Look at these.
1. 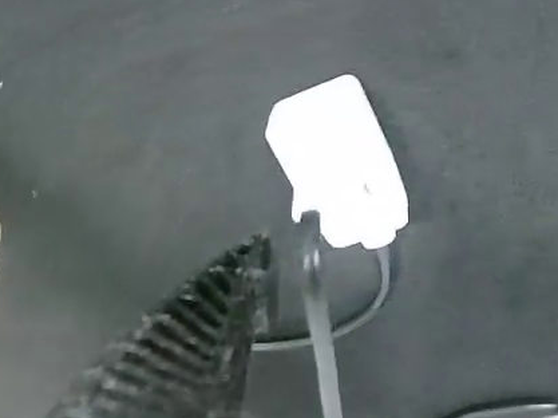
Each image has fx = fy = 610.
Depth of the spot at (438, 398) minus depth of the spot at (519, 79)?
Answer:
0.071 m
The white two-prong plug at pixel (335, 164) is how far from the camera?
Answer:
0.179 m
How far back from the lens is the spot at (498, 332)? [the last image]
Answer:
0.224 m
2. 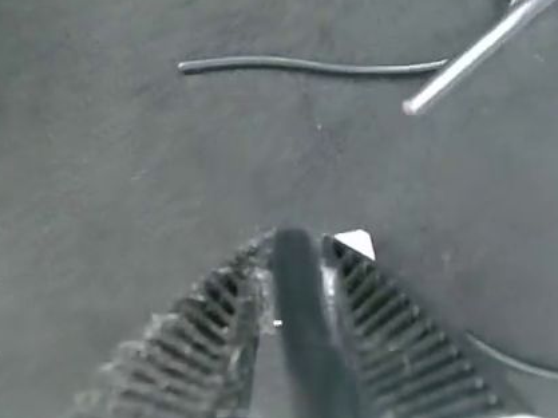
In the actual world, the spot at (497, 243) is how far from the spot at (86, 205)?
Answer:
0.164 m
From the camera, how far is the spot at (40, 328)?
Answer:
0.234 m
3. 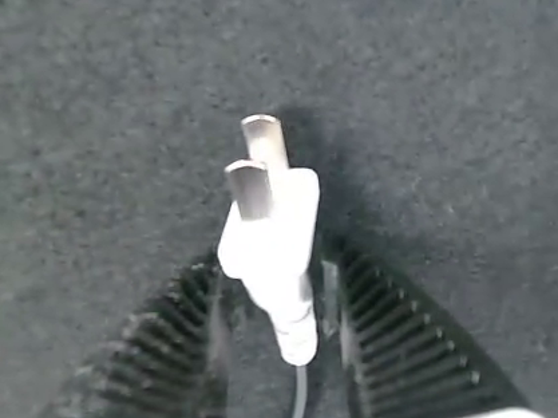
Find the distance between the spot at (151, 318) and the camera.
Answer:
0.104 m
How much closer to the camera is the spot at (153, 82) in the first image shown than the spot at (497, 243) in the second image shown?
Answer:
0.060 m
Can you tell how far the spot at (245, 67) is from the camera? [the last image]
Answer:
0.104 m
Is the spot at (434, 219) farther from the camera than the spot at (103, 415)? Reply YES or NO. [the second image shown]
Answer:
YES
